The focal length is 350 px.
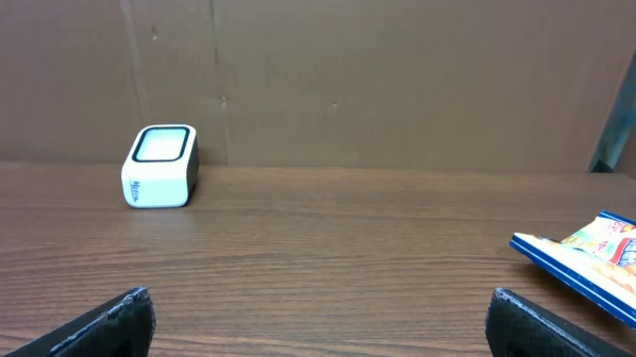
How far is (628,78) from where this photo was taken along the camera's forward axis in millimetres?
585

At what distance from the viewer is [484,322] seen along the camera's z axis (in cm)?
32.3

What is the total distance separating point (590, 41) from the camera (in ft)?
1.843

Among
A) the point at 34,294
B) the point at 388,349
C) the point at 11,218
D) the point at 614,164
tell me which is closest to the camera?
the point at 388,349

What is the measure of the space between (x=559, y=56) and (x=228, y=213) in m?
0.595

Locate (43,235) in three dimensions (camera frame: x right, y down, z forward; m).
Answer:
(-0.351, 0.073, 0.436)

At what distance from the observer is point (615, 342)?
1.001ft

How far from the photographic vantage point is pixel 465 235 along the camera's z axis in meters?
0.458

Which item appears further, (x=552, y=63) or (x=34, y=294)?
(x=552, y=63)

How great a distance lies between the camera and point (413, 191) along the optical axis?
568 millimetres

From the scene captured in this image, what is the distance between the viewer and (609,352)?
60 mm

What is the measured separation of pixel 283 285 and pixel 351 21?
42.1 centimetres

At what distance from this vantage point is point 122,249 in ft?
1.358

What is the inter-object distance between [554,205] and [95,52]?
78.9cm

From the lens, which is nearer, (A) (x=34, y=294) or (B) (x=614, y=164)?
(A) (x=34, y=294)

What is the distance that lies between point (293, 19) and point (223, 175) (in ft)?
0.939

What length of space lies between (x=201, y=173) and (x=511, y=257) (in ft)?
1.633

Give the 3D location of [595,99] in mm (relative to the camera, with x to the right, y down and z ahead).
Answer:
(486, -139, 599)

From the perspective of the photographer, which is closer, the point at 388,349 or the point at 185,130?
the point at 388,349

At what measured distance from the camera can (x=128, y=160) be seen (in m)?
0.494

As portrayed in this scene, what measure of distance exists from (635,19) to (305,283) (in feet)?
2.164

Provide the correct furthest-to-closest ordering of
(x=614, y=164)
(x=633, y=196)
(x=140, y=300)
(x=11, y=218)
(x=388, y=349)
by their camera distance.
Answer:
(x=614, y=164), (x=633, y=196), (x=11, y=218), (x=388, y=349), (x=140, y=300)

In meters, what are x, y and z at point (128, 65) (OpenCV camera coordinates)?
(-0.323, -0.193, 0.585)
